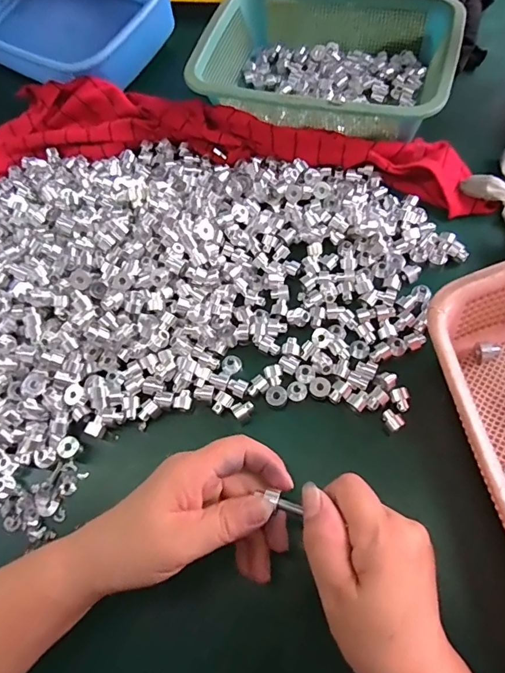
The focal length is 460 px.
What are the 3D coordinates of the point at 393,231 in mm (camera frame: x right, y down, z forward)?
(136, -101, 433)

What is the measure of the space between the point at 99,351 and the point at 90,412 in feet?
0.18

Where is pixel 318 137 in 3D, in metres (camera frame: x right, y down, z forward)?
(0.067, -0.204, 0.461)

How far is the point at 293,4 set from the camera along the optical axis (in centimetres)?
53.6

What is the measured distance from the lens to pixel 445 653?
25.5 centimetres

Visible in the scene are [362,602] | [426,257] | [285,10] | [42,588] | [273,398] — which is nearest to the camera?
[362,602]

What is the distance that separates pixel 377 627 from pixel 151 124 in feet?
1.68

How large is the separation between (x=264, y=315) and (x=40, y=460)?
0.22m

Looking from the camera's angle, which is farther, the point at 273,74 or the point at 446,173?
the point at 273,74

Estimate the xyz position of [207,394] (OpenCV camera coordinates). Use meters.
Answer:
(-0.038, 0.048, 0.394)

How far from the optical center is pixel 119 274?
1.391ft

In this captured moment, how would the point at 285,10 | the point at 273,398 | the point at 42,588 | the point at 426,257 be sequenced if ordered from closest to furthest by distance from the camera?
1. the point at 42,588
2. the point at 273,398
3. the point at 426,257
4. the point at 285,10

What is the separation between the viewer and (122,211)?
1.463 ft

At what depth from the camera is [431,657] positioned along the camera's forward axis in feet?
0.82

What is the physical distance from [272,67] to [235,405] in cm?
42.6

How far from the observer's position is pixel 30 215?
462mm

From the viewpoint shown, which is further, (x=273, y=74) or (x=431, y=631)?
(x=273, y=74)

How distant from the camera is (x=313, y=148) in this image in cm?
46.6

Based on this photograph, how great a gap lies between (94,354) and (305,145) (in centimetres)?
29.2

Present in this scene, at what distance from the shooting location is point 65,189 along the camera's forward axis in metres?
0.49

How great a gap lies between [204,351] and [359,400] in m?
0.14

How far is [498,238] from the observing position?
43.3 centimetres

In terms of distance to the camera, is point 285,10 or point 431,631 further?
point 285,10
